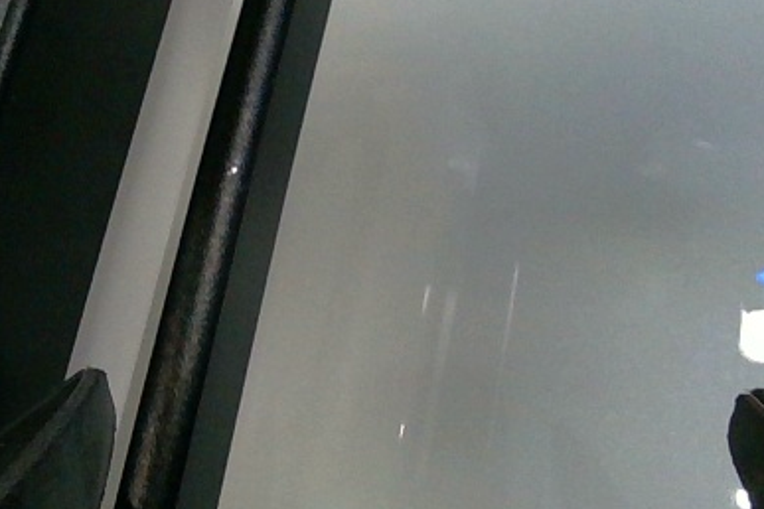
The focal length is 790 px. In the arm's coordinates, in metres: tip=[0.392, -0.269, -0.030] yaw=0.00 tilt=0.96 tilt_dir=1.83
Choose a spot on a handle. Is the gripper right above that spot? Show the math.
Handle: at (237, 192)
Spot straight below the gripper: (537, 495)
Offset right in the image ≈ -0.015 m
Offset up in the image ≈ 0.022 m
Image right, in the arm's axes = (cos(yaw), sin(yaw)) = (cos(0.00), sin(0.00)) = (1.000, 0.000)
Image up, in the arm's axes = (-sin(yaw), cos(yaw)) = (0.000, 1.000)
Move = offset right · image right + offset up · image up = -0.015 · (1.000, 0.000) + 0.022 · (0.000, 1.000) = (-0.015, 0.022) m
Goal = tip + move = (0.392, -0.269) + (-0.015, 0.022) = (0.377, -0.247) m
Distance to move = √((-0.015)² + 0.022²) = 0.027 m
Lined up (within 0.02 m)? 0.027 ≥ 0.02, so no
